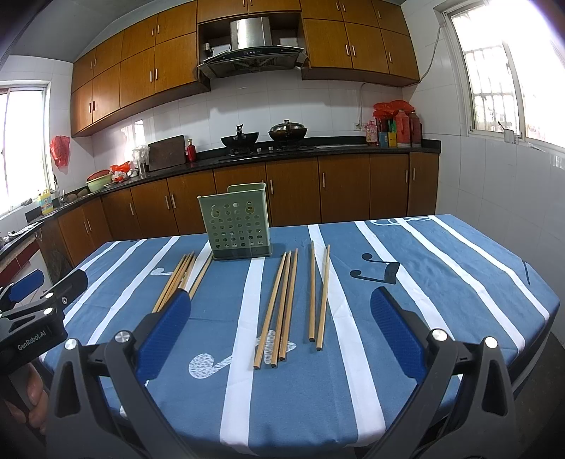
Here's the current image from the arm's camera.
Query: Size comparison in the real world: which is bigger, the pot located at 287,131 or the green perforated utensil holder located at 236,222?
Result: pot
Query: to bring the wooden chopstick located at 281,265 to the blue-and-white striped cloth located at 336,397, closer to camera or farther from camera?
Result: closer
Query: Assuming the wooden chopstick located at 281,265 stays put, should the pot located at 287,131 be carried down or up in the picture to reach it?
Result: down
Query: Regarding the picture, is the blue-and-white striped cloth located at 336,397 down or up from the wooden chopstick located at 281,265?
Result: down
Query: To get to the green perforated utensil holder located at 236,222 in this view, which way must the blue-and-white striped cloth located at 336,397 slide, left or right?
Result: left
Query: Is the green perforated utensil holder located at 236,222 a place that the blue-and-white striped cloth located at 336,397 reaches by moving closer to the camera or farther from the camera?
Result: farther
Query: Does moving the wooden chopstick located at 281,265 to where the pot located at 287,131 is mean moving it farther from the camera or closer to the camera?
Result: farther
Query: Toward the green perforated utensil holder located at 236,222 in the image: is the blue-and-white striped cloth located at 336,397 moved up or down?
Result: up
